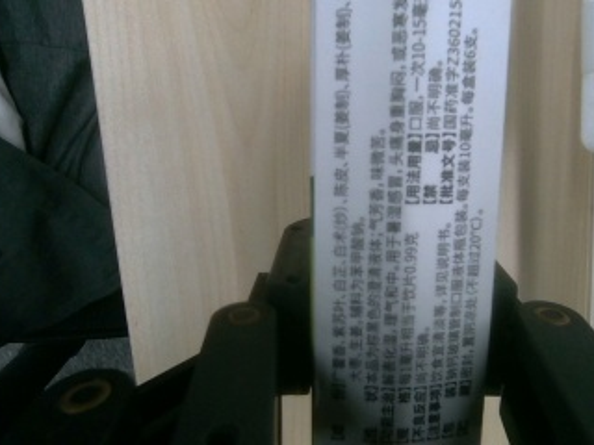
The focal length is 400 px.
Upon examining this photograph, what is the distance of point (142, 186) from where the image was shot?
188 mm

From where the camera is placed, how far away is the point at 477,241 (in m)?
0.067

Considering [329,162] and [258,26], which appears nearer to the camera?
[329,162]

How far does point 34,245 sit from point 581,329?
0.335m

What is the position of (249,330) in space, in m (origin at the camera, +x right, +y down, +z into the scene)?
(-0.008, 0.019, 0.070)

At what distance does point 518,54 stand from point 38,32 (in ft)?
0.956

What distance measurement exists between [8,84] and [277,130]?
0.224m

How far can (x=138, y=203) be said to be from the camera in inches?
7.47

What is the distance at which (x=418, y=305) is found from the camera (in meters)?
0.068

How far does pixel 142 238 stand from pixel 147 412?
0.135 m

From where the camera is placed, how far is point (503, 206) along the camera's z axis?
0.180 meters

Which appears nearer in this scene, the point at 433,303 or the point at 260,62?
the point at 433,303

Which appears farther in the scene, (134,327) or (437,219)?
(134,327)

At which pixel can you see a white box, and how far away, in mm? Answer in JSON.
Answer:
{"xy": [407, 186], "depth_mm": 65}

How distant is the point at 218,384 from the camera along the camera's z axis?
0.059 metres

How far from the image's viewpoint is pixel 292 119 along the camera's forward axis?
178 mm

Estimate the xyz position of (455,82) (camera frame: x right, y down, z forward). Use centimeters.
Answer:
(2.5, -2.2, 6.2)

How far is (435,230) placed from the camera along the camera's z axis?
0.066 metres
